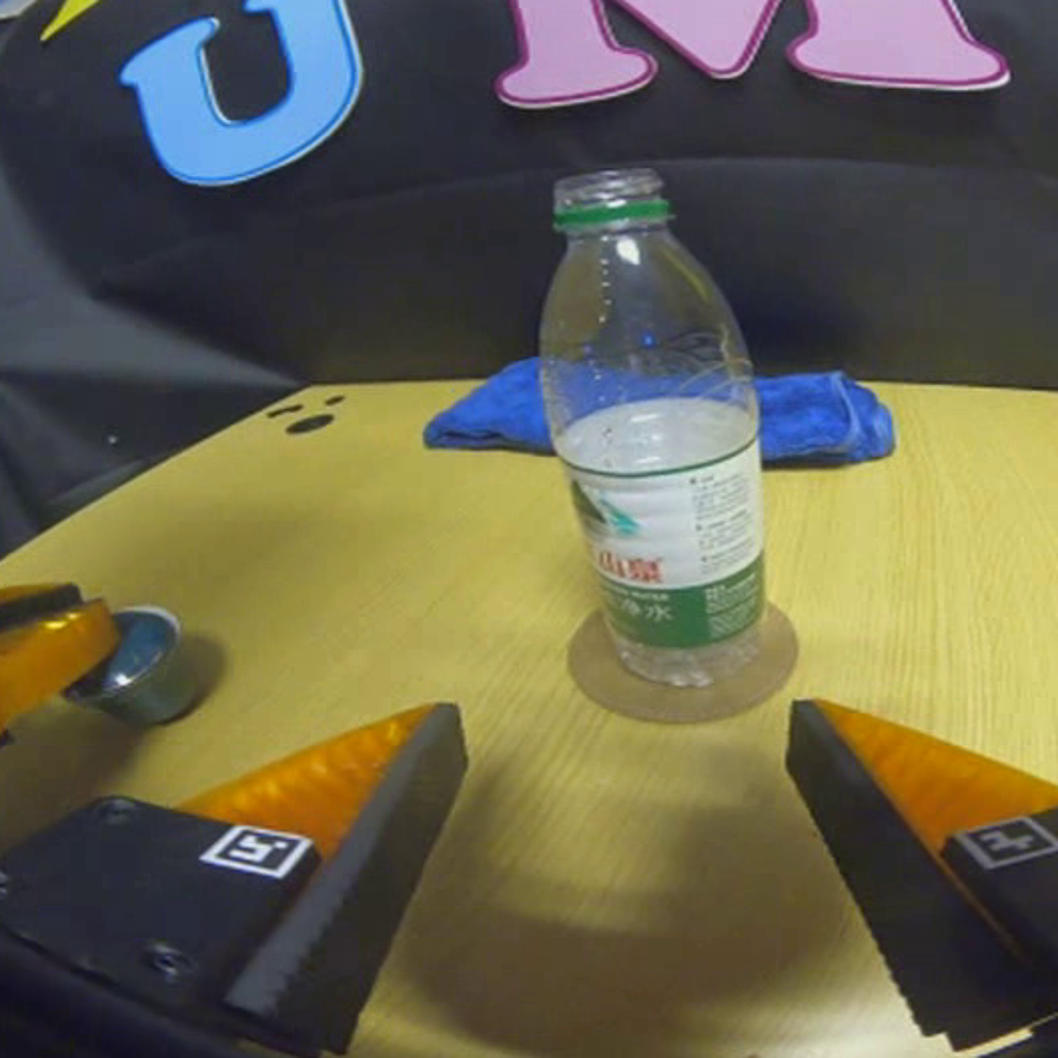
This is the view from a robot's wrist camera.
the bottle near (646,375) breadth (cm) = 6.0
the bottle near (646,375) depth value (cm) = 16.7
